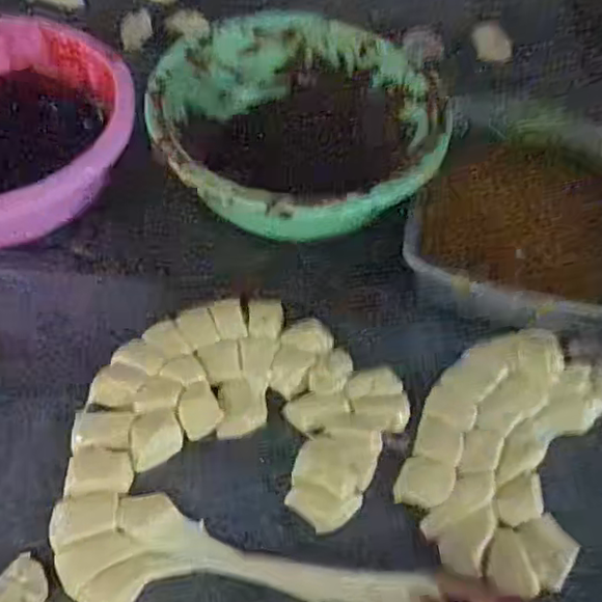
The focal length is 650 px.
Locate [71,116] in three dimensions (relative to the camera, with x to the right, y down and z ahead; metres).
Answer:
(-0.297, -0.238, 0.838)

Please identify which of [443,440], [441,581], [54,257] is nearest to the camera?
[441,581]

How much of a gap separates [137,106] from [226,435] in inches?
15.49

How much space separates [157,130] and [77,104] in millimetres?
187

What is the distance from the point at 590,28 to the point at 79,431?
1330mm

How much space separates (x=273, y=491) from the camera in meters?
0.619

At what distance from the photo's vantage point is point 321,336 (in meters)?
0.704

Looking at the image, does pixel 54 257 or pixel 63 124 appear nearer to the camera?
pixel 54 257

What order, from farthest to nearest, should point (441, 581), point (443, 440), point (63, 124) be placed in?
point (63, 124) > point (443, 440) > point (441, 581)

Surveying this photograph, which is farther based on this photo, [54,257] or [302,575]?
[54,257]

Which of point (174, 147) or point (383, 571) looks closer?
point (383, 571)

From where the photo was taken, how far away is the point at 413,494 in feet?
2.034

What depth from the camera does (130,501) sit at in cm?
59.7

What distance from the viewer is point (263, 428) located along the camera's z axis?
0.652m

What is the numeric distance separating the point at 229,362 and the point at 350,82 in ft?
1.437

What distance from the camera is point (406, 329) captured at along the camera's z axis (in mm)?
694

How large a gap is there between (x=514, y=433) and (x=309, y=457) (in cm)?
20.9

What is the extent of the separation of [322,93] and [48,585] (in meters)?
0.683

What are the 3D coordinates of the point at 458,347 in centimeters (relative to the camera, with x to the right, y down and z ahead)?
(16.8, 4.9, 69.0)

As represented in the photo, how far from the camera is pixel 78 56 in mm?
842

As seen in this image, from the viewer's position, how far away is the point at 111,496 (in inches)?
23.52

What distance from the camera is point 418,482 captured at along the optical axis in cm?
62.8

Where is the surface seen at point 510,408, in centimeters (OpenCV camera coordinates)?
(21.3, 11.0, 66.0)
